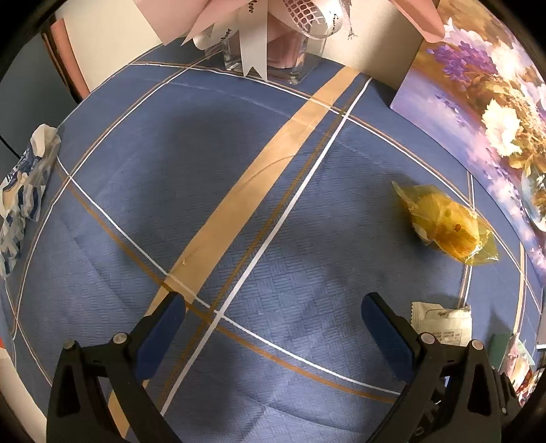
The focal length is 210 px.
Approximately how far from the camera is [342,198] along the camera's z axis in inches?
6.15

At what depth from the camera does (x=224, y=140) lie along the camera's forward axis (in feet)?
0.554

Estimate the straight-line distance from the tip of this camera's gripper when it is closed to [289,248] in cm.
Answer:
2.9

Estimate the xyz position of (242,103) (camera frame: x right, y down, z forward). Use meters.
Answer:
(-0.031, -0.136, 0.187)

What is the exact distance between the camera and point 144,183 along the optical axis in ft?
0.496

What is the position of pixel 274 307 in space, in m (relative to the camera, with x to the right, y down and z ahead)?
(0.002, 0.047, 0.128)

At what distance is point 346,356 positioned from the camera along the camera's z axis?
0.118m

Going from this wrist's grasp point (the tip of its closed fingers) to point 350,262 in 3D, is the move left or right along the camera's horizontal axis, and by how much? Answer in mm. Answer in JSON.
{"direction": "right", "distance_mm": 56}

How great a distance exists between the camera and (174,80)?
0.205 metres

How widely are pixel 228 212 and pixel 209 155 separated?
0.187ft

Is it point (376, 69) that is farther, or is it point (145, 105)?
point (376, 69)

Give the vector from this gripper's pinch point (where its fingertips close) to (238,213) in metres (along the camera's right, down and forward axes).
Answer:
(-0.023, -0.049, 0.016)

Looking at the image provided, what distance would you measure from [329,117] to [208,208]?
154mm

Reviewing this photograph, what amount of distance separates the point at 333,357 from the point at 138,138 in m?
0.261

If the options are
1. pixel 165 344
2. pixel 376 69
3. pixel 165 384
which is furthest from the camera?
pixel 376 69

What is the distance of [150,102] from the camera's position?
189mm

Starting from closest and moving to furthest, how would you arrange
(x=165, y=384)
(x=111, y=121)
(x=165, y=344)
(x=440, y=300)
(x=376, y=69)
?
(x=165, y=344) → (x=165, y=384) → (x=440, y=300) → (x=111, y=121) → (x=376, y=69)

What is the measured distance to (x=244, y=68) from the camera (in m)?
0.165

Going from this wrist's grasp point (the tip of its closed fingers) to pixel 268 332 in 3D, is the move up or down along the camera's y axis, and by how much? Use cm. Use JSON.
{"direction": "down", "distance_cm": 2.8}

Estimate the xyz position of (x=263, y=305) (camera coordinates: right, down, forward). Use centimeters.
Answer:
(-0.5, 4.5, 12.8)

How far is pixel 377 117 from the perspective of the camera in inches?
7.82

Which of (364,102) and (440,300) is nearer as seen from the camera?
(440,300)

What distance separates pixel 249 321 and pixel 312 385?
0.205 feet

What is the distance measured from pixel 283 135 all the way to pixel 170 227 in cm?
12.4

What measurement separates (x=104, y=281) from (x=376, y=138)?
285 millimetres

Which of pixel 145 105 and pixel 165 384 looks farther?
pixel 145 105

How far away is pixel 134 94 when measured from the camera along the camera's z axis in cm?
19.8
